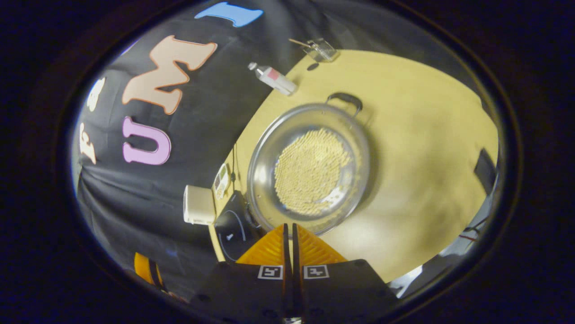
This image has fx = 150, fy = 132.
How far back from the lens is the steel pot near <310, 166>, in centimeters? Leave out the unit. 30
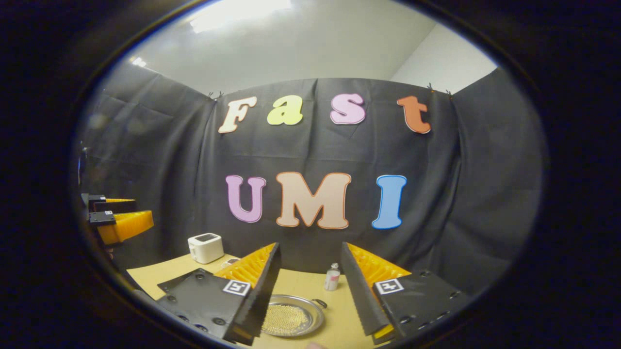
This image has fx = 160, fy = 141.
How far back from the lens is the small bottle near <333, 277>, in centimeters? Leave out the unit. 55
